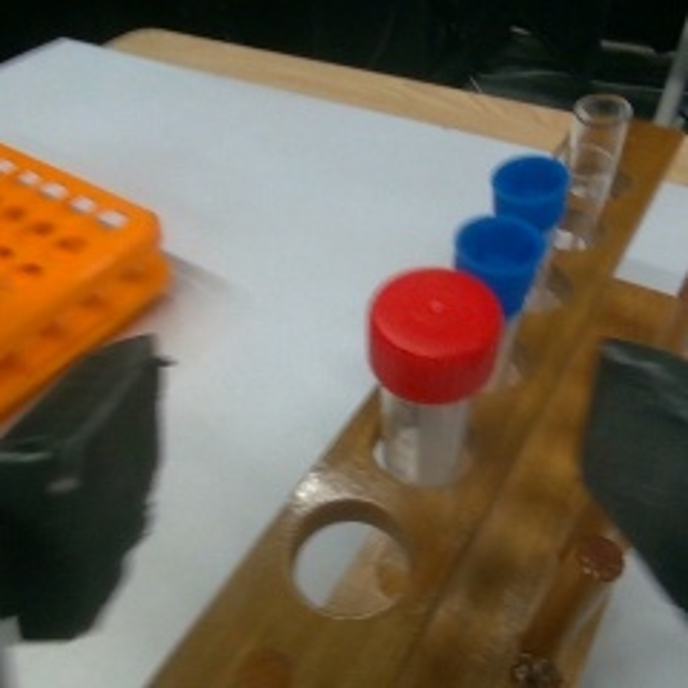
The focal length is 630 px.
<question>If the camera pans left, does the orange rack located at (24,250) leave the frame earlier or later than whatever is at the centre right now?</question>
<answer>later</answer>
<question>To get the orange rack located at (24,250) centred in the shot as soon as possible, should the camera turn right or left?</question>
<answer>left</answer>
